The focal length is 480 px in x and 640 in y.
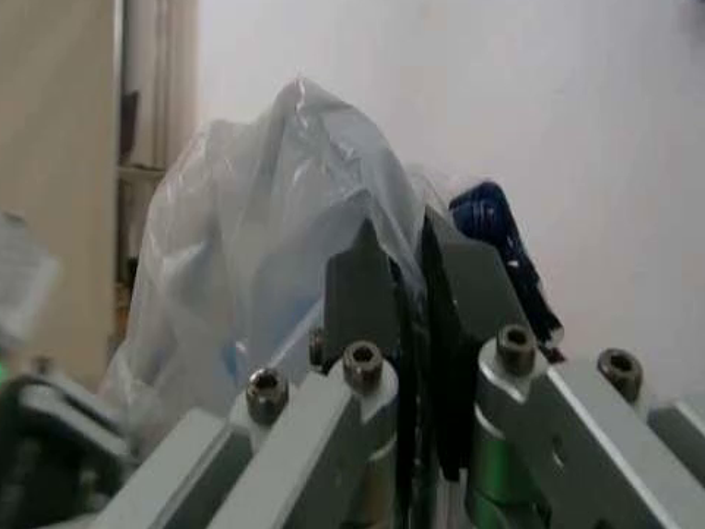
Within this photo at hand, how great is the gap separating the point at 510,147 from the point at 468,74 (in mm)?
80

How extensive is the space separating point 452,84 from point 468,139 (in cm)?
5.2

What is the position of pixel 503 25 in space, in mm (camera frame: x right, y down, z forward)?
(154, -183, 479)

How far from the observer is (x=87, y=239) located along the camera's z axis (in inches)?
73.28

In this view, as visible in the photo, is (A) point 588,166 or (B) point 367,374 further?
(A) point 588,166

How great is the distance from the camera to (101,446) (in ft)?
0.621

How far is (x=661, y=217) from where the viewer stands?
0.391 m

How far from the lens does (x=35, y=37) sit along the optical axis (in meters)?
1.720

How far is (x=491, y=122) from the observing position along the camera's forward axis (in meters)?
0.489

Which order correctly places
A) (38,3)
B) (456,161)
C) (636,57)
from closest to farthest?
(636,57) < (456,161) < (38,3)

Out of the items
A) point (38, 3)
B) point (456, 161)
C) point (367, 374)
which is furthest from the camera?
point (38, 3)

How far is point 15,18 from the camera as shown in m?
1.679

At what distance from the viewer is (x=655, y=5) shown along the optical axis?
0.389 m

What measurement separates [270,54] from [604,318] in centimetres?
54.5

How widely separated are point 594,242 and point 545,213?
48 millimetres

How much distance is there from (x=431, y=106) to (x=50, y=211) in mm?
1756

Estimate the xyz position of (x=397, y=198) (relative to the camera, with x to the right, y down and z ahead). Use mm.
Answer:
(13, -14, 136)

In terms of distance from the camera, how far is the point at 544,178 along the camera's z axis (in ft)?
1.490

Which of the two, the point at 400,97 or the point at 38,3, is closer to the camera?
the point at 400,97

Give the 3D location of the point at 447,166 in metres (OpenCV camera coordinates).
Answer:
(0.105, -0.082, 0.524)

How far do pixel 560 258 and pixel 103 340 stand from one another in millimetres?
1921

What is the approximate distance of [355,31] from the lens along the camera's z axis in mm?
612

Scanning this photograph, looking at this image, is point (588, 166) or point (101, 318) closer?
point (588, 166)
